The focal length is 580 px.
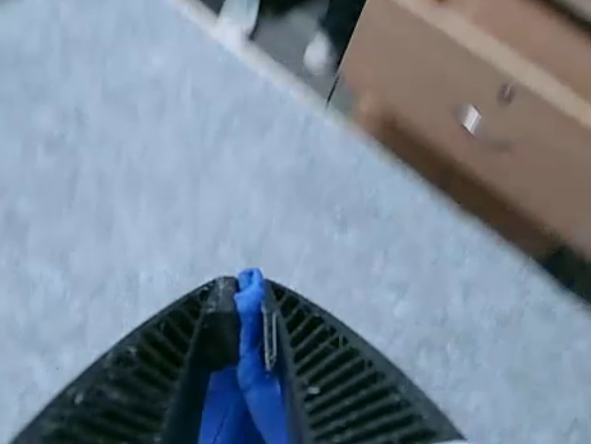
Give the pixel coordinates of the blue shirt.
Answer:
[244,436]

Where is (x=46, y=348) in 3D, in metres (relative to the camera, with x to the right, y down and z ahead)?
(-0.149, 0.076, 0.347)

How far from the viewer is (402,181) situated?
482 mm

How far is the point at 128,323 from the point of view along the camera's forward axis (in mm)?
366

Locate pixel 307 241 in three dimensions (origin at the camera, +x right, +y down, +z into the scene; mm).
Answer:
(9, 14, 431)

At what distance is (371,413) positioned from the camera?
0.091 meters

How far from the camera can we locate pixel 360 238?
17.34 inches

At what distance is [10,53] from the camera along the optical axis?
1.597 ft

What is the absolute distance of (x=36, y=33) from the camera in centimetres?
50.6

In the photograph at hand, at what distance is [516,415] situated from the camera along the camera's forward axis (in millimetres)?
382

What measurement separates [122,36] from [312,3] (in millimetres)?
1305

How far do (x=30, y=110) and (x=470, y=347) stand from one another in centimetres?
37.5

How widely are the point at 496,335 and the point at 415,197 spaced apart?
0.123 metres

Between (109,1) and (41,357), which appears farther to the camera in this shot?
(109,1)

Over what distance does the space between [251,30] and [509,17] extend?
77.5 cm

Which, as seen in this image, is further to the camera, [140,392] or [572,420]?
[572,420]

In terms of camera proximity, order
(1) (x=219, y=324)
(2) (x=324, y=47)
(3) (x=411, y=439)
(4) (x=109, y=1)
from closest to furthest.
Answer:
(3) (x=411, y=439)
(1) (x=219, y=324)
(4) (x=109, y=1)
(2) (x=324, y=47)

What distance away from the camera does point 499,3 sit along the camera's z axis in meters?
1.029
